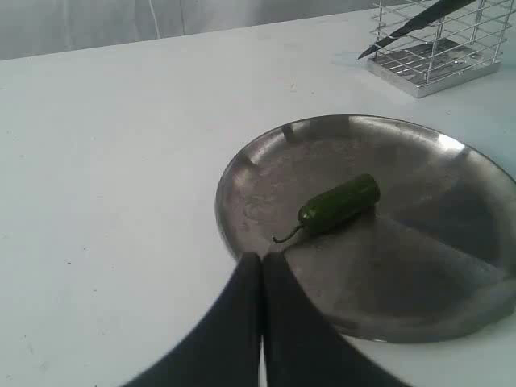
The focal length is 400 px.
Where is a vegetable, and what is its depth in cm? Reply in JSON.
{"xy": [339, 205], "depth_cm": 31.0}
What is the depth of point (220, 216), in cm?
32.7
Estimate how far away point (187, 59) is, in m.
0.634
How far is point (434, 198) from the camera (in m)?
0.338
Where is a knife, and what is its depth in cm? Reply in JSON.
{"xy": [403, 27], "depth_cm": 53.2}
